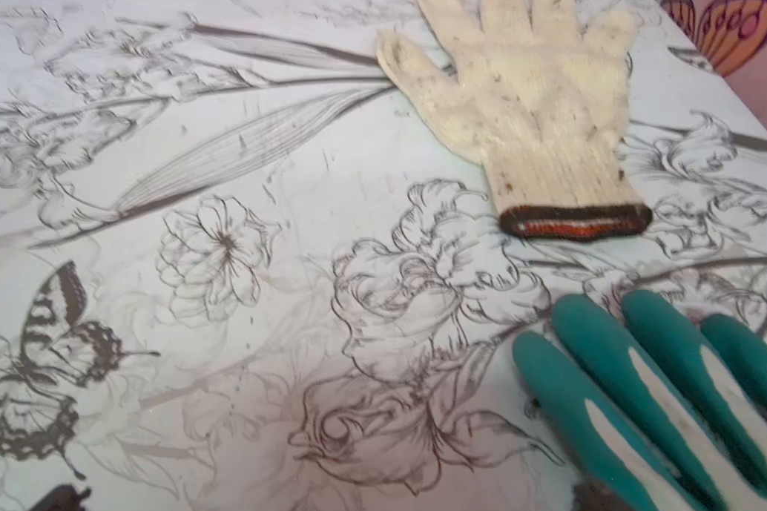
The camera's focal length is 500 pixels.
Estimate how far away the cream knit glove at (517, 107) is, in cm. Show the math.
Real size ≈ 11.6 cm
Edges: (418, 114), (628, 101)
Size in the image = √((628 - 418)² + (114 - 101)²) = 210 px
Distance from the camera = focal length · real size / size in the image = 500 · 11.6 / 210 = 27.6 cm
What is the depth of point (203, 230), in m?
0.235
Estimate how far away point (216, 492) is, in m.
0.168
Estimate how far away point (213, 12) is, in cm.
35.0
